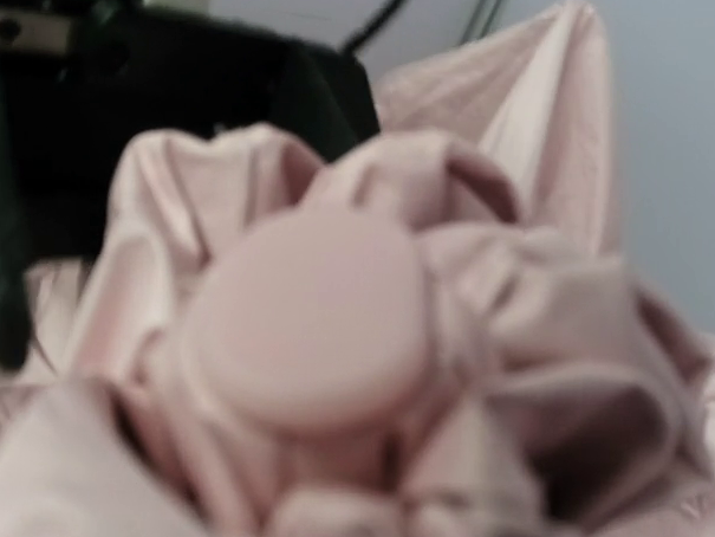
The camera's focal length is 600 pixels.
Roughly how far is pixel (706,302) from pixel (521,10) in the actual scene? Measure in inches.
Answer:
18.1
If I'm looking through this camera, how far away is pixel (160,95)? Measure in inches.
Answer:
5.7
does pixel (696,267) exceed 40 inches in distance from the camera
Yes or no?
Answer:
No.
